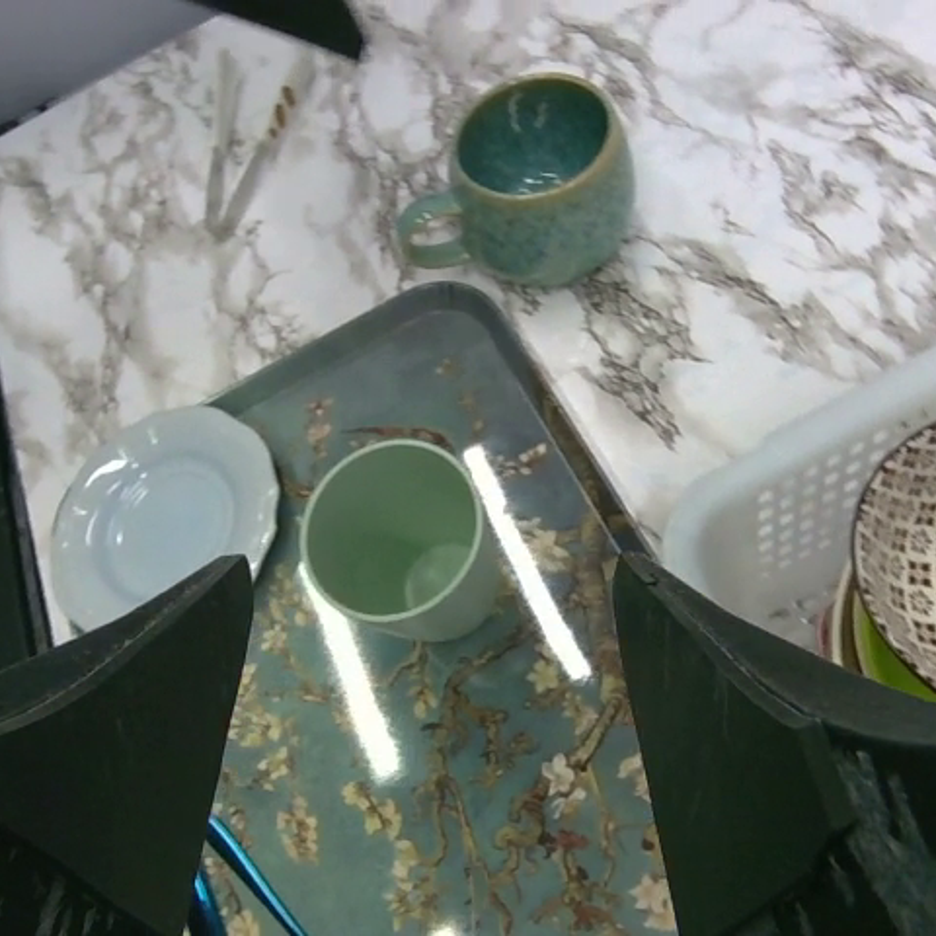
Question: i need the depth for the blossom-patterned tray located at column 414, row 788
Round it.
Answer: ~37 cm.

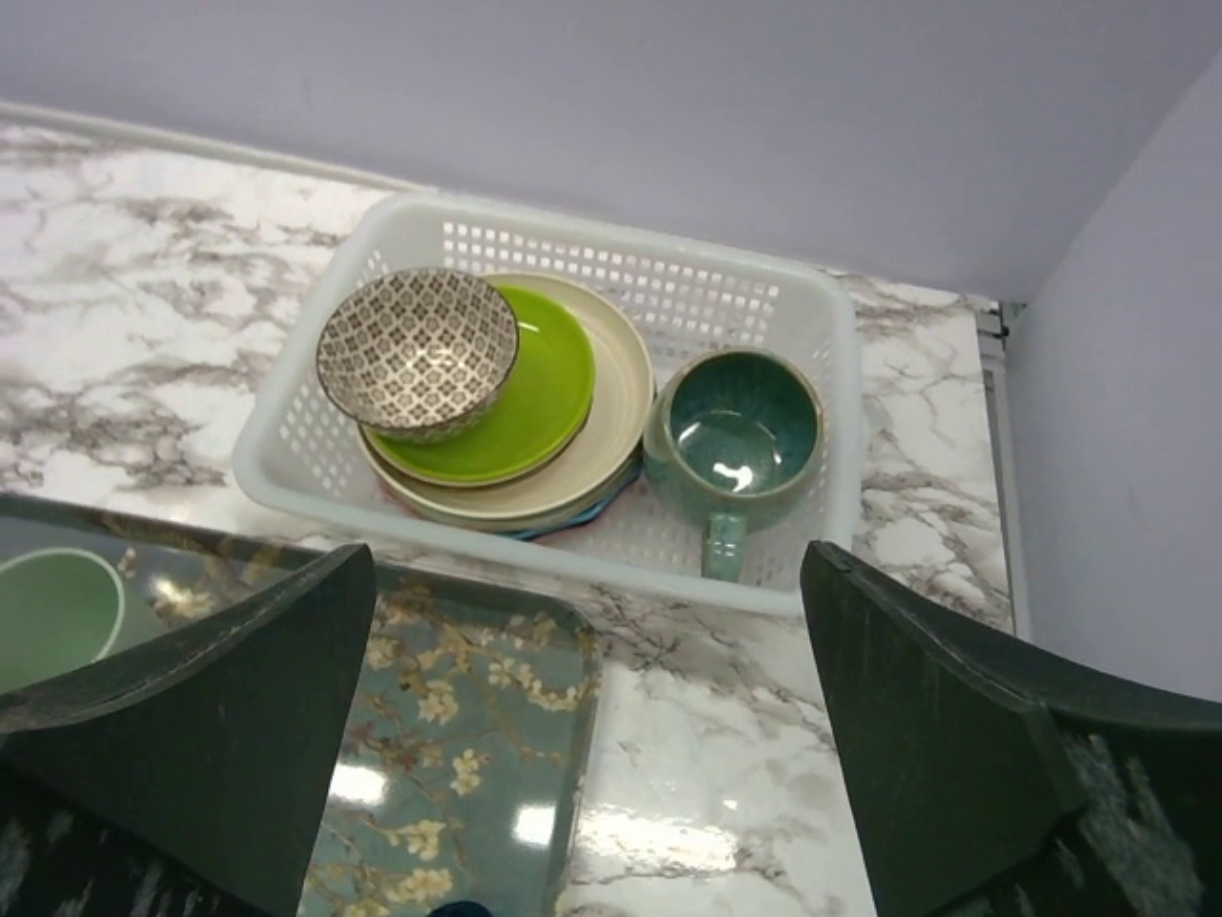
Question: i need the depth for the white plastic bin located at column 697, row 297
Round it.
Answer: ~55 cm.

